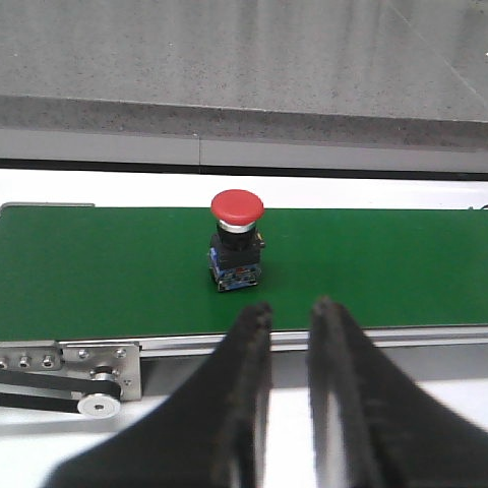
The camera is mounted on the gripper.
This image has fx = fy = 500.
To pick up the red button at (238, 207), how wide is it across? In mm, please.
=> Roughly 37 millimetres
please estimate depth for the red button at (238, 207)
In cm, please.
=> Roughly 35.2 centimetres
